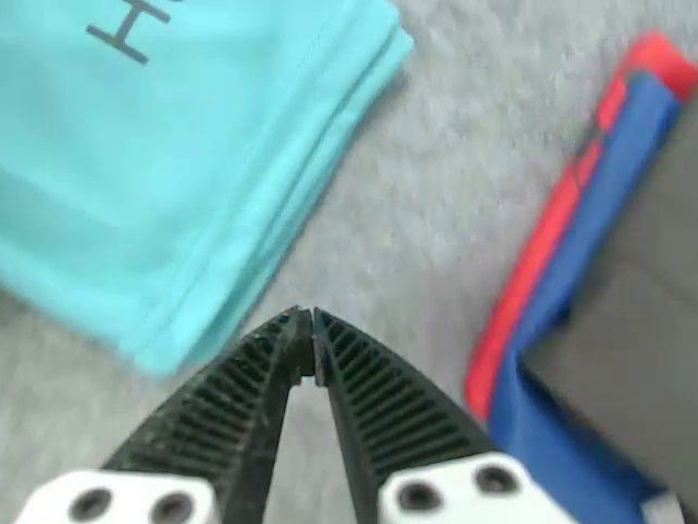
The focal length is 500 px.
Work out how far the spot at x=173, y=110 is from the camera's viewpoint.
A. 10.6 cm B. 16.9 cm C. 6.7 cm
B
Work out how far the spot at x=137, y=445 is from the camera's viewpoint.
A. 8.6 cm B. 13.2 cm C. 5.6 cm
A
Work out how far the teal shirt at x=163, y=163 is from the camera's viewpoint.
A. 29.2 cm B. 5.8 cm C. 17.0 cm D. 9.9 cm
C
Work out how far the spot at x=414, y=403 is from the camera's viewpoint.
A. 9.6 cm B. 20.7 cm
A
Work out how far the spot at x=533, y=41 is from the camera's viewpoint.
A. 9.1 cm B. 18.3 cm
B
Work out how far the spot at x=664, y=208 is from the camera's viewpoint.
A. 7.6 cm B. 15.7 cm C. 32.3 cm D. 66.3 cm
B
